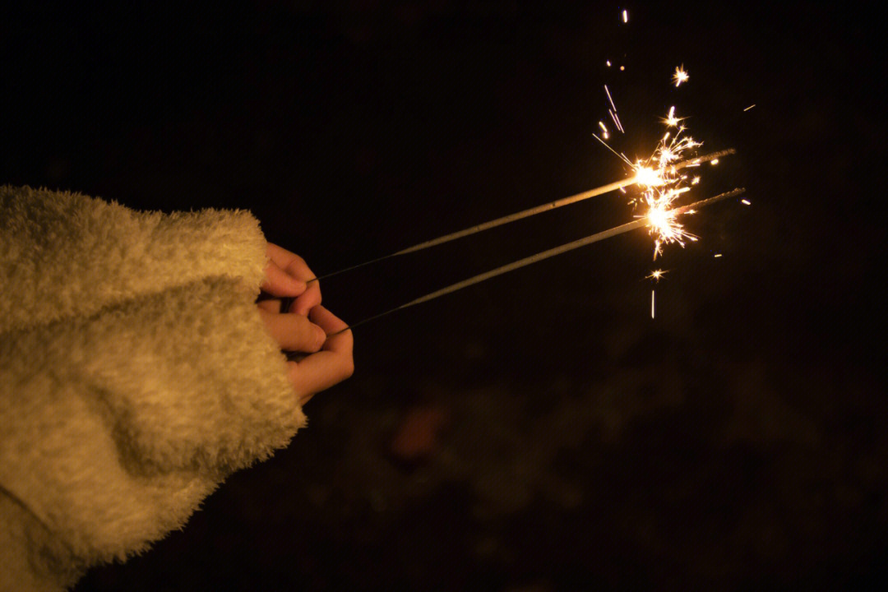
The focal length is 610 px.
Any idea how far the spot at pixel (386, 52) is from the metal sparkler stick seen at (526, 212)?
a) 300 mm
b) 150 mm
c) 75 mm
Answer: b
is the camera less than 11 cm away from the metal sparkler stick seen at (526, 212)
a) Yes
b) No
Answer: b
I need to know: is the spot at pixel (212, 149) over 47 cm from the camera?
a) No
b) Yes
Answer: a
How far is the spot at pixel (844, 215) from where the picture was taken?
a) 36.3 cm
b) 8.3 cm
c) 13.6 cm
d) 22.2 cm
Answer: a
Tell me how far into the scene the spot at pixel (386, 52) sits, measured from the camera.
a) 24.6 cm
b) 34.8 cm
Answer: b
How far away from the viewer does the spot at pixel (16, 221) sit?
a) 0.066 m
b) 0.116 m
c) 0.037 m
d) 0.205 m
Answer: d
